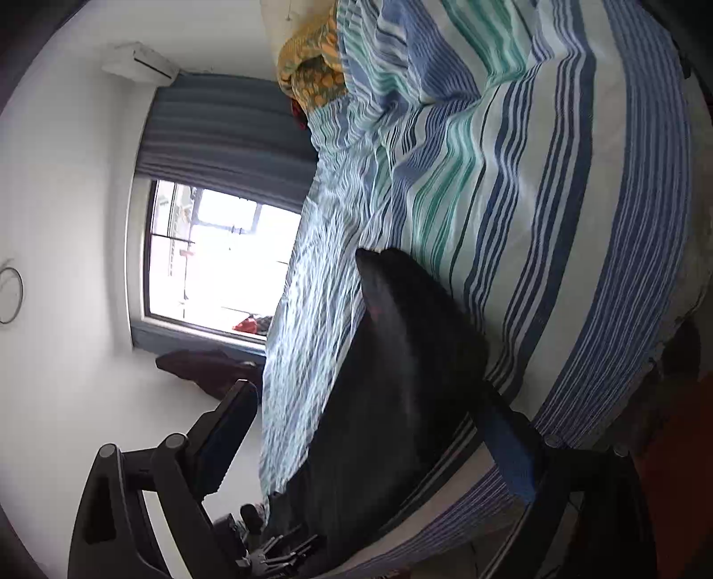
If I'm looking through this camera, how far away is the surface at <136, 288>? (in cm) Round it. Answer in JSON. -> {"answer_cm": 247}
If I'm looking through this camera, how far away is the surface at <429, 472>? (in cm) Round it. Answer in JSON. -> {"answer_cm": 15}
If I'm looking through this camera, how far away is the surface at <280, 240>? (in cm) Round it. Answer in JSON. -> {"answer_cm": 285}
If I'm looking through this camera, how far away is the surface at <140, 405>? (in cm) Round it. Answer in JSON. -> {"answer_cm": 207}
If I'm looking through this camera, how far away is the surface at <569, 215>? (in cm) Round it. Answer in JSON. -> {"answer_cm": 8}
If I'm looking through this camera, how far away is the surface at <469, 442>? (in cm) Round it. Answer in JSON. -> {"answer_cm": 13}
